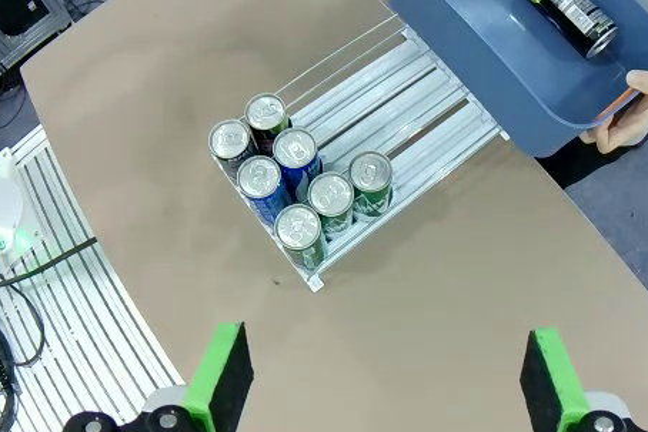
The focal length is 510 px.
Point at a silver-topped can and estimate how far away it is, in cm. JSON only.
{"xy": [328, 190], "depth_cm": 57.8}
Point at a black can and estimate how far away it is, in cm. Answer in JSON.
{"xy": [564, 3], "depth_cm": 50.8}
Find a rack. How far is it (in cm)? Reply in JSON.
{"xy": [393, 100], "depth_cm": 76.8}
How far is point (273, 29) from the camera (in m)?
0.81
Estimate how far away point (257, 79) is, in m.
0.78
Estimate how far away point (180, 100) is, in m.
0.77
